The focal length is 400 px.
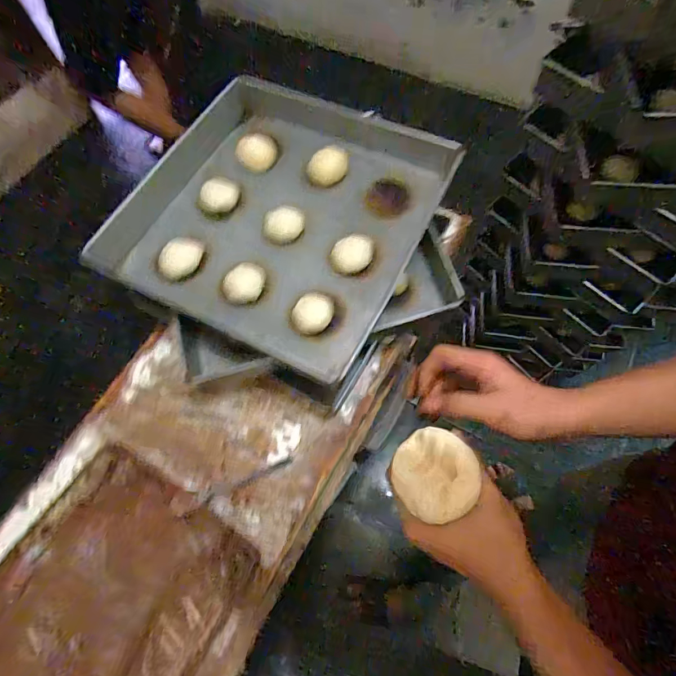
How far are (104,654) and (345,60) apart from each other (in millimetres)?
876

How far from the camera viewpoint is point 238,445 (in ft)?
2.083

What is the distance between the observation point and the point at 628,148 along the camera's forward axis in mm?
585

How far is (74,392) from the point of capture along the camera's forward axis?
0.968 metres

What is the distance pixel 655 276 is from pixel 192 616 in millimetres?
935

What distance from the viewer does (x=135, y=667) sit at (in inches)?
19.97

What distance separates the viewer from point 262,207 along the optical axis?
2.183 ft

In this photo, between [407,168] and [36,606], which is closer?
[36,606]

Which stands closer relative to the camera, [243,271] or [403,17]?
[403,17]

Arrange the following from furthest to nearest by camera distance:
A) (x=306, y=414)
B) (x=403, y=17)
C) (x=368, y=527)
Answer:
(x=306, y=414) → (x=368, y=527) → (x=403, y=17)

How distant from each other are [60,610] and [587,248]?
1022 mm

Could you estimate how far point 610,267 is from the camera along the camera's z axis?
0.783m

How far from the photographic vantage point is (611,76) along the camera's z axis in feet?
1.681

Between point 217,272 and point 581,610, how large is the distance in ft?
1.882

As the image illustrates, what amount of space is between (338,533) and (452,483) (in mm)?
323

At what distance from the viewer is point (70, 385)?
95.2 centimetres

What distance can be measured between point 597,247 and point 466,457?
2.110 feet

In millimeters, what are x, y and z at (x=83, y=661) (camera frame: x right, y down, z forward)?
(-321, 408, 503)

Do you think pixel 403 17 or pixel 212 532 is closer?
pixel 403 17

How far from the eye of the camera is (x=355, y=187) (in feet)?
2.230

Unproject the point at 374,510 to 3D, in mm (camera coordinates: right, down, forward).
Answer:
(53, 253, 586)

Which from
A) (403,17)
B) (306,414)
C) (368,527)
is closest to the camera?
(403,17)

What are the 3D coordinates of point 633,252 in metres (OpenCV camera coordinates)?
(0.535, -0.154, 0.733)
